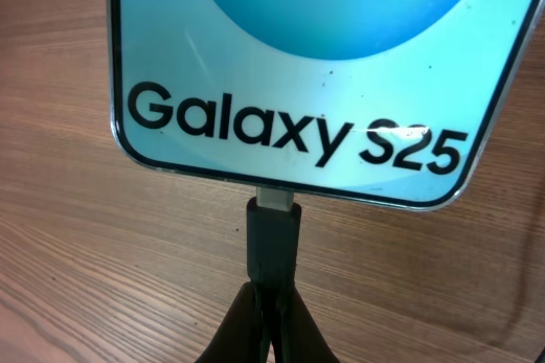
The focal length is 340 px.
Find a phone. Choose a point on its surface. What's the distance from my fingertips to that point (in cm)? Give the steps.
Where the fingertips would meet: pixel (268, 298), depth ≈ 9.5 cm
Phone: pixel (320, 90), depth ≈ 5.8 cm
Forward = object depth − fingertip depth = 5.8 − 9.5 = -3.7 cm
Right of the fingertips ≈ 0.9 cm
Down from the fingertips ≈ -4.9 cm
Total distance = √(forward² + right² + down²) = √((-3.7)² + 0.9² + (-4.9)²) = 6.2 cm
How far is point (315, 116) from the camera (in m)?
0.060
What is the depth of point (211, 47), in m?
0.057
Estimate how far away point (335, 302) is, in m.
0.276
